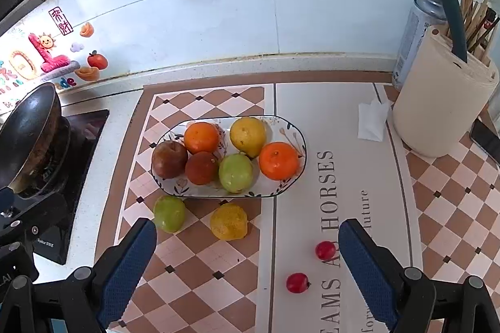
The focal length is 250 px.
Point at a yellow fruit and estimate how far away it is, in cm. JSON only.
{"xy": [228, 222], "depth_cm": 34.7}
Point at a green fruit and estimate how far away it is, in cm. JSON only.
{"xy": [170, 213], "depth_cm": 37.3}
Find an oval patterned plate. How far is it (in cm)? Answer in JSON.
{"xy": [290, 179], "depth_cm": 39.3}
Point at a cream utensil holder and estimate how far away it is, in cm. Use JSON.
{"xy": [442, 103], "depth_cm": 29.5}
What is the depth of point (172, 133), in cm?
47.9
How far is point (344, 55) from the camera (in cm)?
49.8
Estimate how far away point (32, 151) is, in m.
0.353
